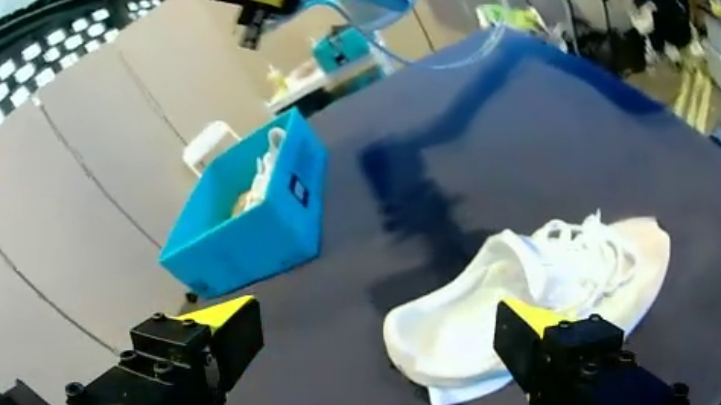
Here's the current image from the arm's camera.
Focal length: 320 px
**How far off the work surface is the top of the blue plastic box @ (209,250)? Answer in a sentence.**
It reaches 138 mm.

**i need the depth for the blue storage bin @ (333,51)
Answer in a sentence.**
The camera is 1620 mm from the blue storage bin @ (333,51).

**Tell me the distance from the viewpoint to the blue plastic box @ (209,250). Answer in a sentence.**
The depth is 488 mm.

